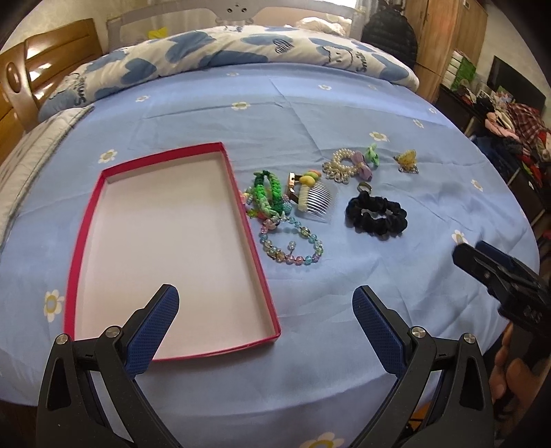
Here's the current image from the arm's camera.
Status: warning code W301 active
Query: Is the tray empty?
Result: Yes, there is nothing in the tray.
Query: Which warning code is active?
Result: Warning code W301.
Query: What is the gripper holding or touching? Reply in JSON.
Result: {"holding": null, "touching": null}
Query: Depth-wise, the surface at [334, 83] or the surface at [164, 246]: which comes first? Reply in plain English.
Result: Should be the surface at [164, 246].
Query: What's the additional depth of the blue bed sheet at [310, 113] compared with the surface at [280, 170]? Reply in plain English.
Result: Around 125 mm deeper.
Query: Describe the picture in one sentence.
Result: A gripper's dark jaws reach over a bed with a blue floral sheet, where a red-rimmed white tray lies beside a scatter of beaded jewellery and other small items.
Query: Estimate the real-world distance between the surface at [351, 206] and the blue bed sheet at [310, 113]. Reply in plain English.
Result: The distance is about 299 mm.
